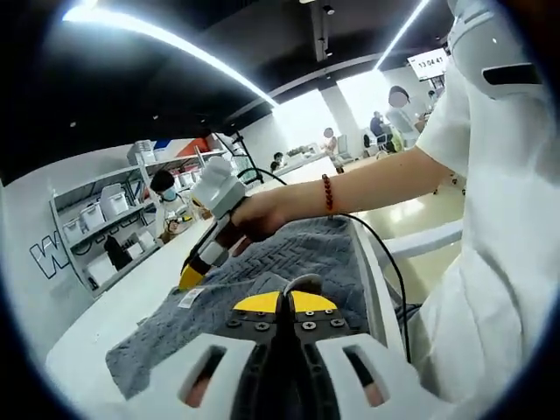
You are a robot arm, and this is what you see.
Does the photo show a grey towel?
Yes.
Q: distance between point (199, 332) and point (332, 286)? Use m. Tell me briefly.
The distance of point (199, 332) from point (332, 286) is about 0.155 m.
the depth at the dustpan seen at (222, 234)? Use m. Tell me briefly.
I'd need a view that shows the dustpan, and this one doesn't.
